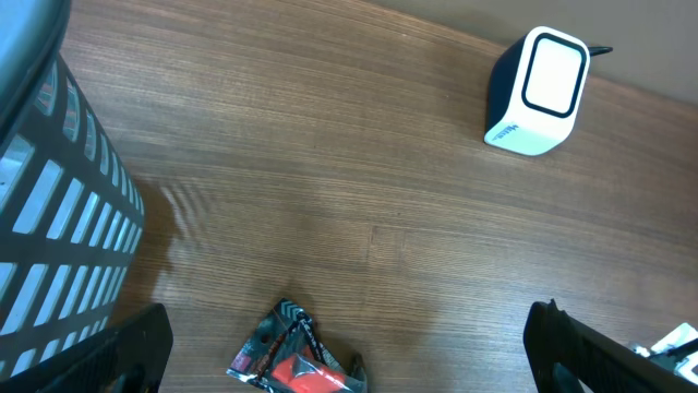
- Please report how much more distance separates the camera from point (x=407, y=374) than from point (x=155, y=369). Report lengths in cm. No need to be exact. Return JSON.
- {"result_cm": 27}
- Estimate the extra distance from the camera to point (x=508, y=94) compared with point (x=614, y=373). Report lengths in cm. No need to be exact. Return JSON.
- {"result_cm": 33}
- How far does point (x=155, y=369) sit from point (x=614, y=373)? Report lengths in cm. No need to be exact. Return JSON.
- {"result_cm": 10}
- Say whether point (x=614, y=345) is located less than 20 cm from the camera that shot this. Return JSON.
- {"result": true}
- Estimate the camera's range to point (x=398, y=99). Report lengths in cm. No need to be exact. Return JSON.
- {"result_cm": 42}
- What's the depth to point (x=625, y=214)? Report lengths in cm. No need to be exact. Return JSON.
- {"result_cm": 48}
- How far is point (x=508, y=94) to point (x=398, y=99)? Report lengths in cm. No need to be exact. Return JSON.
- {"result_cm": 12}
